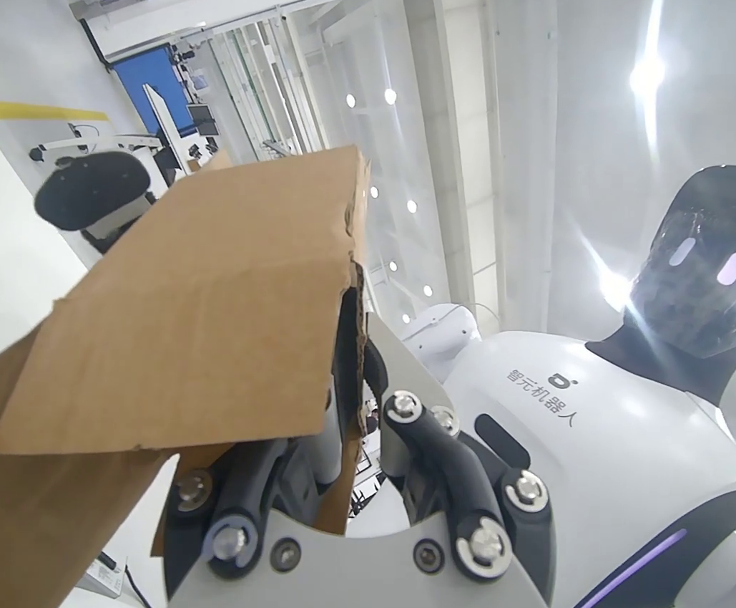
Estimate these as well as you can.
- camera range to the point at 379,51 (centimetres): 470.5
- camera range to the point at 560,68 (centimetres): 344.7
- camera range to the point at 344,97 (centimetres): 575.0
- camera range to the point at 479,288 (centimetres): 524.8
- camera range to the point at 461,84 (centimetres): 394.9
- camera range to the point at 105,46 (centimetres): 385.1
